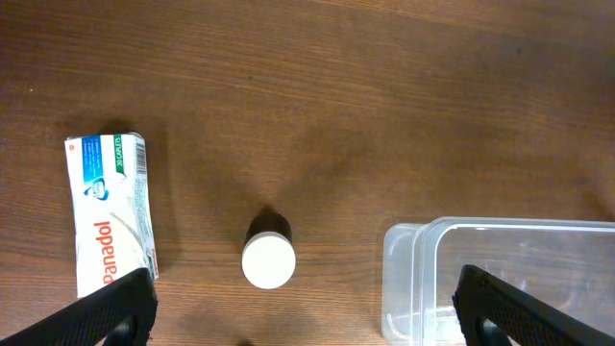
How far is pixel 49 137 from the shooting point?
0.264m

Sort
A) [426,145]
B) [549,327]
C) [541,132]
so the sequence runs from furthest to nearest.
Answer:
[541,132] → [426,145] → [549,327]

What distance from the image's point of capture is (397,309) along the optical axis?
294 millimetres

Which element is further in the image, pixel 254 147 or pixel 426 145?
pixel 426 145

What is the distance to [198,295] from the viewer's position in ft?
0.881

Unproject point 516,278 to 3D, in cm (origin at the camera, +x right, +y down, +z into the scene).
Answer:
(21.3, 10.7, 31.7)

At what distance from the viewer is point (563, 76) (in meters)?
0.353

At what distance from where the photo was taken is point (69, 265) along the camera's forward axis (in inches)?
10.06

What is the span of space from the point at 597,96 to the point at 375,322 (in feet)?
1.186

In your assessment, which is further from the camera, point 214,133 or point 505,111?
point 505,111

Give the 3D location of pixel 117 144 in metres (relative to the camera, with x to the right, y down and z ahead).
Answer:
(-0.150, -0.023, 0.243)

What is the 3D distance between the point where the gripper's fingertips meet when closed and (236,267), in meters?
0.198

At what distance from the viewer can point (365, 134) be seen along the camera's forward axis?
308mm

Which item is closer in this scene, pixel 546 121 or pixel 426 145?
pixel 426 145

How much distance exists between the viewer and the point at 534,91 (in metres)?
0.345

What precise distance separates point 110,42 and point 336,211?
0.847 feet

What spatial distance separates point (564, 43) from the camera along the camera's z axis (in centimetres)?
35.9

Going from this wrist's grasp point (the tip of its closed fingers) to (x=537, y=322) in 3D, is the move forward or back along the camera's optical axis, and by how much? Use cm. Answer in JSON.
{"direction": "back", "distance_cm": 3.2}

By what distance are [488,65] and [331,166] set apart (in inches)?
8.35

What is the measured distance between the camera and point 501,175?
1.072ft

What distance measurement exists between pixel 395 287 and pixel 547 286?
16.9 centimetres

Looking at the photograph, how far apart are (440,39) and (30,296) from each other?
447 millimetres

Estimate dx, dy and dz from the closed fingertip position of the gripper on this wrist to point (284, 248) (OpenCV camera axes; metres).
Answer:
(-0.012, 0.008, 0.080)

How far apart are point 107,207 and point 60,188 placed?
66mm

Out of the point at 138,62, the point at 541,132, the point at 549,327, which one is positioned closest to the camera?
the point at 549,327

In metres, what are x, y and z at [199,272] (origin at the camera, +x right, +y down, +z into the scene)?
(-0.095, 0.086, 0.271)

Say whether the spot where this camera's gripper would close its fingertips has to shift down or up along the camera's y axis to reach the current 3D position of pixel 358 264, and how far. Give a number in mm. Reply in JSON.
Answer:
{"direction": "down", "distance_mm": 52}
